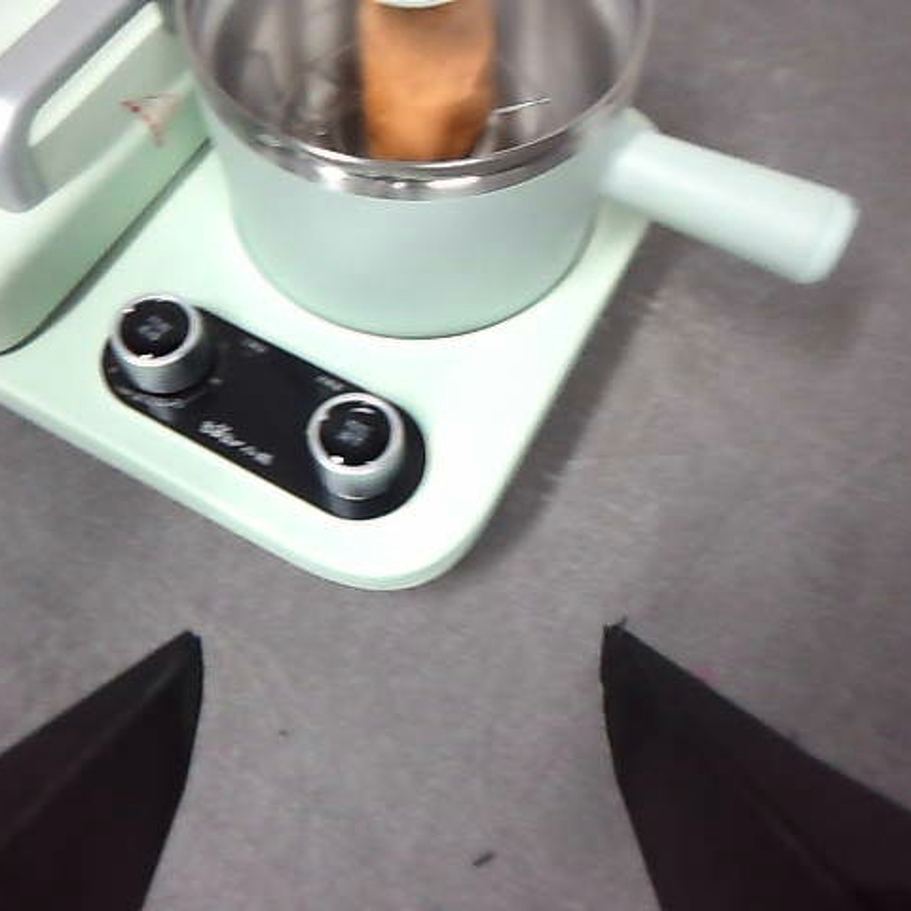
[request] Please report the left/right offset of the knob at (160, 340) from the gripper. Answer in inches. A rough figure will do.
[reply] Should be 3in to the left.
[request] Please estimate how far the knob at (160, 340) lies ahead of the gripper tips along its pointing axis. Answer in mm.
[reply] 202mm forward.
